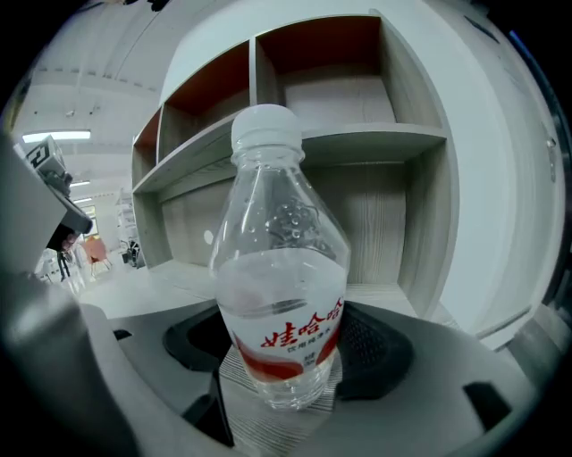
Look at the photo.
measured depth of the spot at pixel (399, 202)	225 mm
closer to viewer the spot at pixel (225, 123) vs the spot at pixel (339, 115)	the spot at pixel (225, 123)
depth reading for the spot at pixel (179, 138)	292 mm
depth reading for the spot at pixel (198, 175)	352 mm
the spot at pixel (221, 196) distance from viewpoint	362 mm
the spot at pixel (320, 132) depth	133 mm
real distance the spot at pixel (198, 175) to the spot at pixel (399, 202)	527 mm
